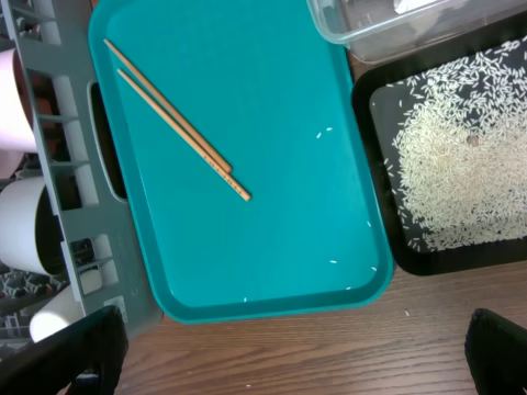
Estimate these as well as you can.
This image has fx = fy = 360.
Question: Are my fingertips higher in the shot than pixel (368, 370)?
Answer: Yes.

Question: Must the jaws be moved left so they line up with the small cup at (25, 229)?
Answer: Yes.

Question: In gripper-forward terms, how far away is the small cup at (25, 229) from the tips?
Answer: 23.3 cm.

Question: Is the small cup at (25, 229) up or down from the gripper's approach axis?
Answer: Down.

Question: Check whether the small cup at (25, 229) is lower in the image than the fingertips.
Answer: No.

